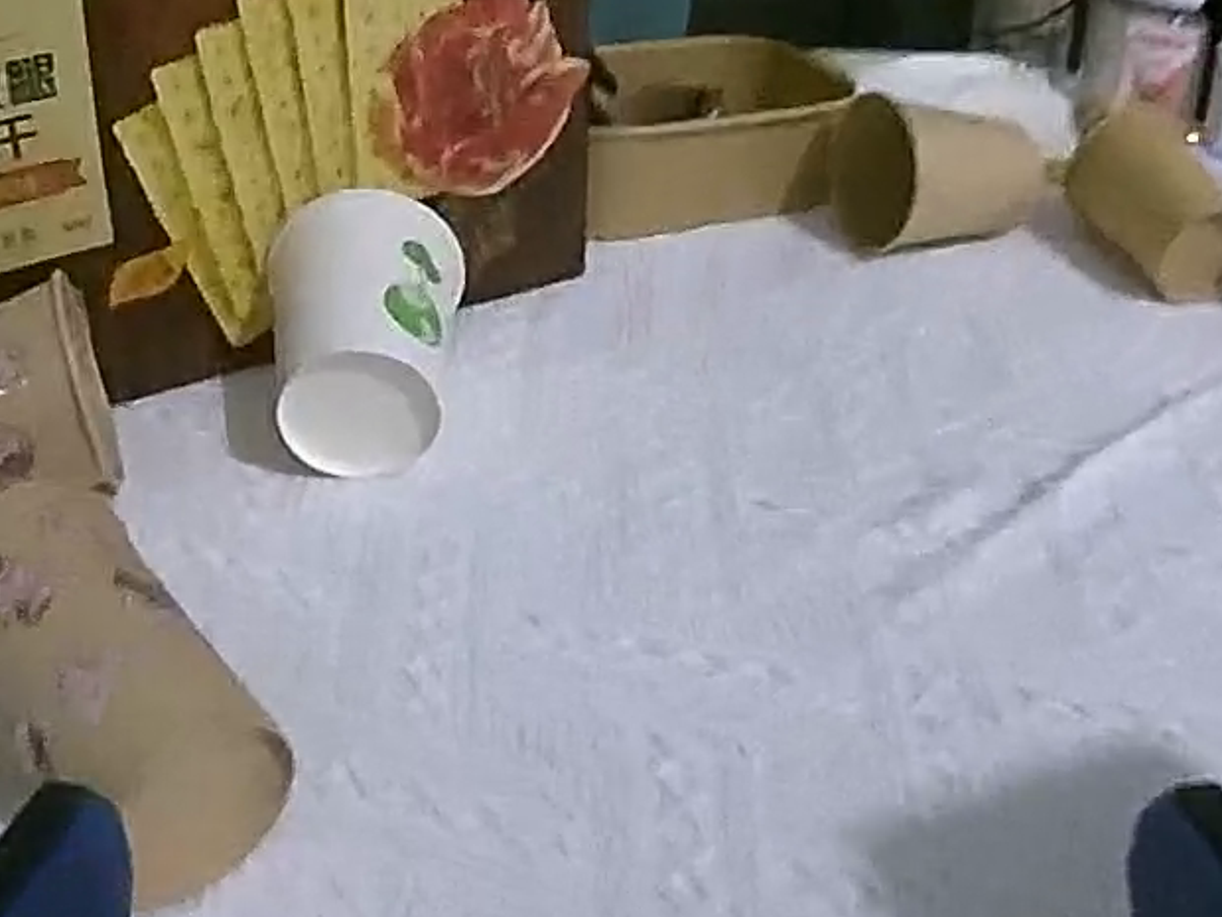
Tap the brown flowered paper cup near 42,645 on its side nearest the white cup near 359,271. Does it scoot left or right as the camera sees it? Left
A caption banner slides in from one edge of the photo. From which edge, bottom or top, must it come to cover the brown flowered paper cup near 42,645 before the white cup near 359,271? Bottom
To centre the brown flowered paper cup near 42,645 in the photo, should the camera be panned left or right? Left
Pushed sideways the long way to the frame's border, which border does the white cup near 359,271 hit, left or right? Right
